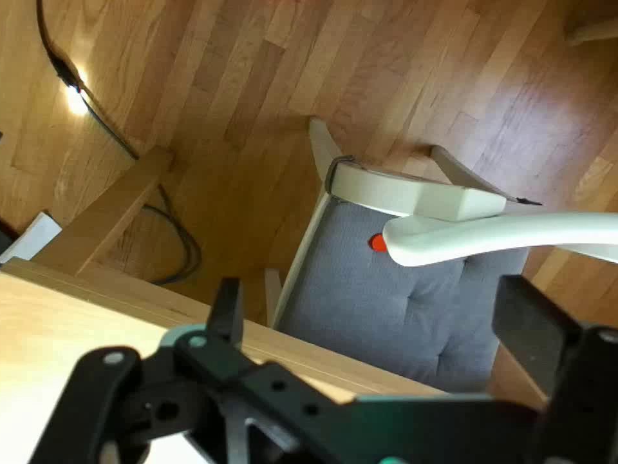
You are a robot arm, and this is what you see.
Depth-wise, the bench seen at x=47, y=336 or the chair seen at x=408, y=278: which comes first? bench
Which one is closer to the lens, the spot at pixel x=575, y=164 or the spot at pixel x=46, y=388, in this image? spot at pixel x=46, y=388
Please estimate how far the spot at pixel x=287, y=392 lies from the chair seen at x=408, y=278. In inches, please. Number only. 31.5
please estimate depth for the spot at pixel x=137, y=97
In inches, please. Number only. 45.1
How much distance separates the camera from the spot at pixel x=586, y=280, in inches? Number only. 60.8
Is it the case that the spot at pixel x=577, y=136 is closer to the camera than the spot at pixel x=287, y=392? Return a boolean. False
